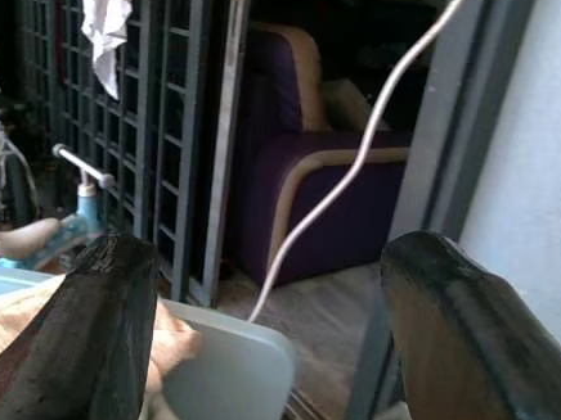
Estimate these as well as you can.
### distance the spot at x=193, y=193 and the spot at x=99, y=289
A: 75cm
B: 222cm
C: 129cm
C

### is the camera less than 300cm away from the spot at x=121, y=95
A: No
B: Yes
B

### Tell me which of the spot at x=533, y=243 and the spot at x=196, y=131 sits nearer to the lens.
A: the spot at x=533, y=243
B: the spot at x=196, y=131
A

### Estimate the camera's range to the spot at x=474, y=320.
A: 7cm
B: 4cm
A

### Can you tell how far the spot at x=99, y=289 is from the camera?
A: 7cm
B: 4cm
A

